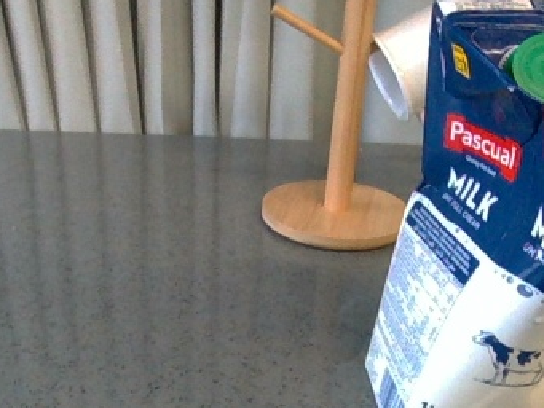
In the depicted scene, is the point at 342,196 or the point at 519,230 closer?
the point at 519,230

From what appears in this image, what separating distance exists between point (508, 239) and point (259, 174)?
16.21 inches

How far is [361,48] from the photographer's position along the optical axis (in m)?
0.479

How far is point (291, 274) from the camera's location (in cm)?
45.1

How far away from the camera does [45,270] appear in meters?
0.432

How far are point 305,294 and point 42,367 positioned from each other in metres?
0.179

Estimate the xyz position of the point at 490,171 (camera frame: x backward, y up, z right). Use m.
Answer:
(-0.259, 0.012, 0.085)

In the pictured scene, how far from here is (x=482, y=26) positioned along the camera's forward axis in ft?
0.827

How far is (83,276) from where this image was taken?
1.400 ft

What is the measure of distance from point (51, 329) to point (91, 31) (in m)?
0.421

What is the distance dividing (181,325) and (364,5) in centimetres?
25.6

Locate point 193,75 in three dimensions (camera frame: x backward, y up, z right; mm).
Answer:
(-721, 140, -87)

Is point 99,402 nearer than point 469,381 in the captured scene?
No

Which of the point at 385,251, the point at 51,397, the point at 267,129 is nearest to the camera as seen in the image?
the point at 51,397

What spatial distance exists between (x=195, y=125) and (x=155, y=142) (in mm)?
55

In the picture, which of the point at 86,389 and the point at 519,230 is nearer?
the point at 519,230

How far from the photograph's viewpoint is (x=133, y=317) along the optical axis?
15.14 inches

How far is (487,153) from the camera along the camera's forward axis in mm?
259

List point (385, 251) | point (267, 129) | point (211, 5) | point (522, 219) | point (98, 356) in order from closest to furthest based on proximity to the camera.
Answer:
1. point (522, 219)
2. point (98, 356)
3. point (385, 251)
4. point (211, 5)
5. point (267, 129)

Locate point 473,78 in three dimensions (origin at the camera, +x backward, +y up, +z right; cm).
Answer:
(-25.4, 4.6, 7.5)

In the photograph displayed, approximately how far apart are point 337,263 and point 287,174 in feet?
0.637

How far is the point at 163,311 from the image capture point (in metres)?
0.393

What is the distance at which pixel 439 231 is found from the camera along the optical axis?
0.288 meters
